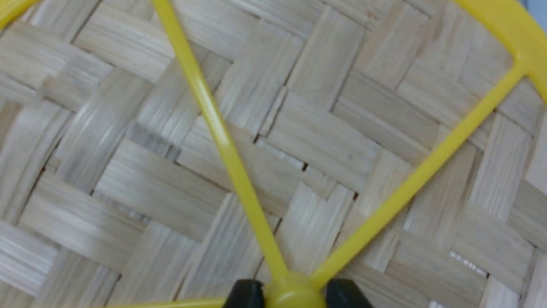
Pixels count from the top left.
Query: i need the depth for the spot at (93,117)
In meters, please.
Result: Roughly 0.124 m from the viewpoint.
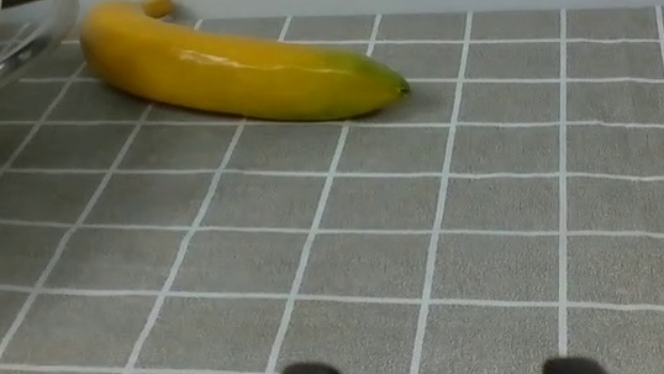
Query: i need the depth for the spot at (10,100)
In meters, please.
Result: Roughly 0.544 m from the viewpoint.
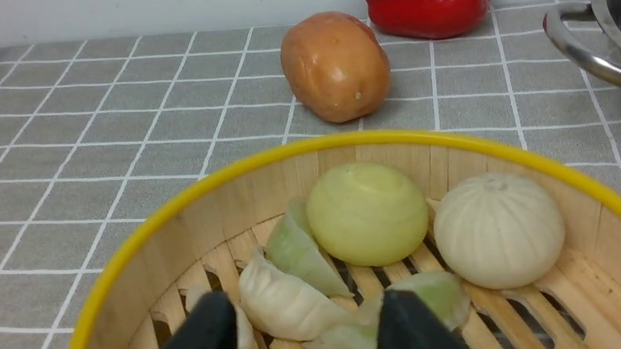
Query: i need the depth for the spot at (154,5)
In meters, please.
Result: Roughly 0.566 m from the viewpoint.
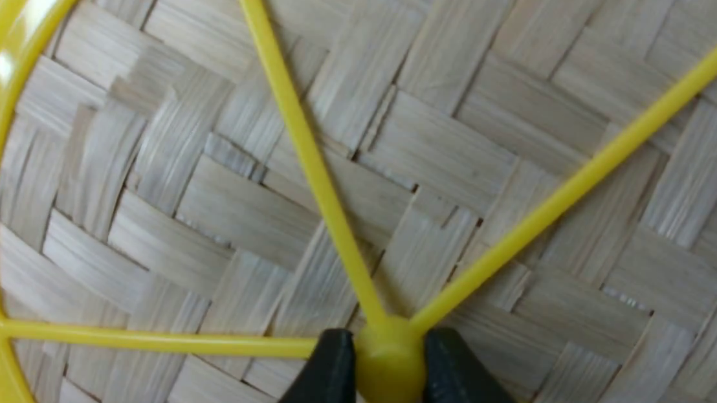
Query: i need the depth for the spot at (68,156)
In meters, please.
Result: Roughly 0.119 m from the viewpoint.
